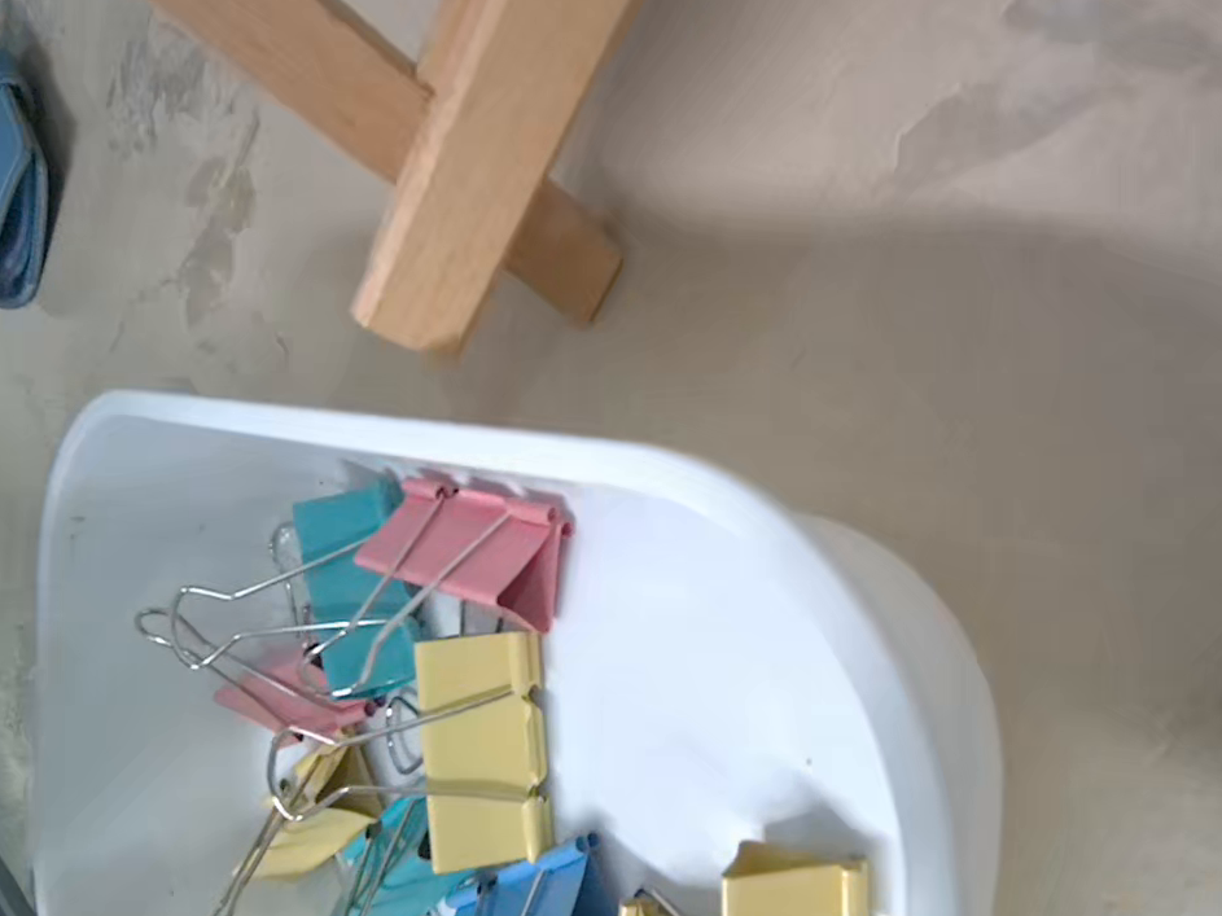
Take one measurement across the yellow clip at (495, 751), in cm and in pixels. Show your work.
Actual span ≈ 2.9 cm
Endpoints: (425, 756), (545, 748)
Span in pixels = √((545 − 425)² + (756 − 748)²) = 120 px
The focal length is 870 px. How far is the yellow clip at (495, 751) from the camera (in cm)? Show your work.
Depth = focal length × actual span ÷ span in pixels = 870 × 2.9 ÷ 120 = 21.0 cm
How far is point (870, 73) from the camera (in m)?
0.162
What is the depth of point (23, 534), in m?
0.413
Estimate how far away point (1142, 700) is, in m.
0.139
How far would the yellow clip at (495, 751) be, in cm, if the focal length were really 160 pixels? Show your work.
Depth = focal length × actual span ÷ span in pixels = 160 × 2.9 ÷ 120 = 3.9 cm
